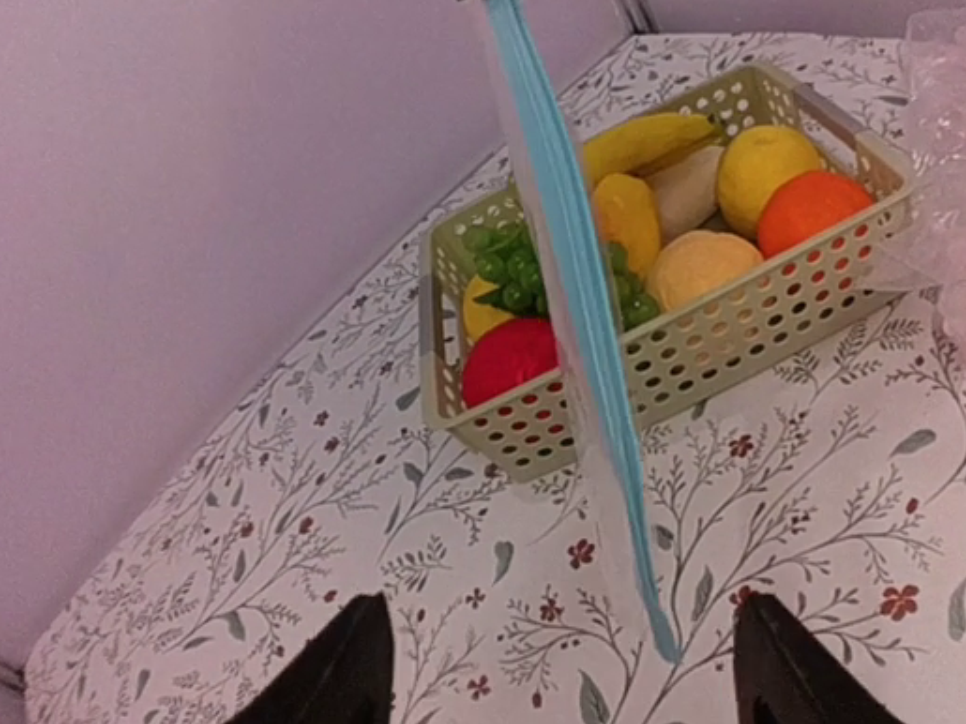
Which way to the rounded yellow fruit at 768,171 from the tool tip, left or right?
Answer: right
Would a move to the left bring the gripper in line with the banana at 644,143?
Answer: no
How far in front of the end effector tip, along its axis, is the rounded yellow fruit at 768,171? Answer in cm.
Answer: 31.3
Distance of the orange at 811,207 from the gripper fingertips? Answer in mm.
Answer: 288
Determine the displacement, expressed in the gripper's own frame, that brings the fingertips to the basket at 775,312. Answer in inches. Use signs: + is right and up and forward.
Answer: 4.4, -2.2, 9.1
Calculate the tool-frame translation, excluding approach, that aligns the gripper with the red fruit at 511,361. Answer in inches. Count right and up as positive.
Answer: -1.2, -3.6
